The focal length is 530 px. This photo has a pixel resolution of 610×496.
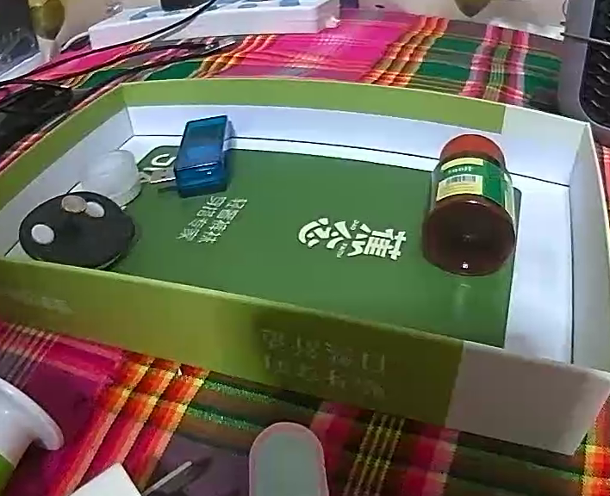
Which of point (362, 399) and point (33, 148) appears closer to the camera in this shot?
point (362, 399)

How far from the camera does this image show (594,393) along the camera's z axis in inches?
4.14

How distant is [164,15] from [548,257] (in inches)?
17.75

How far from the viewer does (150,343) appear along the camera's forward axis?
0.155 metres

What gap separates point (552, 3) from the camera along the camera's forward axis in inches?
17.40

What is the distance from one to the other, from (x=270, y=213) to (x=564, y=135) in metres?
0.130

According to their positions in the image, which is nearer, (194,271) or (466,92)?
(194,271)

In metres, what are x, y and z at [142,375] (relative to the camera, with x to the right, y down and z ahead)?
(-0.051, 0.037, 0.157)

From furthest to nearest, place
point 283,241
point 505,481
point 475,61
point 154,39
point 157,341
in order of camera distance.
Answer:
1. point 154,39
2. point 475,61
3. point 283,241
4. point 157,341
5. point 505,481

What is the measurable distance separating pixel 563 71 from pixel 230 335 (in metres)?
0.234

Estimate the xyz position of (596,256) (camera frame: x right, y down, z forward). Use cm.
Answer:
(9.0, -0.2, 14.9)

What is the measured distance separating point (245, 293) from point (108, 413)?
0.061m

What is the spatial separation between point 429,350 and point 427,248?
0.228 feet

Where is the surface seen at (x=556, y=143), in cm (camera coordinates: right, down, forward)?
(10.7, -5.2, 21.4)

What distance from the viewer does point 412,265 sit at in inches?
7.27

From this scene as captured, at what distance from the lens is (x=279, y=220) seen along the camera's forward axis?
0.695ft

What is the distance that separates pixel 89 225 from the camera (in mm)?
197

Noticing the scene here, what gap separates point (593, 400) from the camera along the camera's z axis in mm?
107

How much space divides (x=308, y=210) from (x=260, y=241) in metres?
0.025

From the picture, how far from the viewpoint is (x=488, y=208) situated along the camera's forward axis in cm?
16.0

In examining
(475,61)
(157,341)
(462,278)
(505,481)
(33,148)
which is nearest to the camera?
(505,481)

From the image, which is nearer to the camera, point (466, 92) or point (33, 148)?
point (33, 148)

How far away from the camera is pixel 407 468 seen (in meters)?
0.124
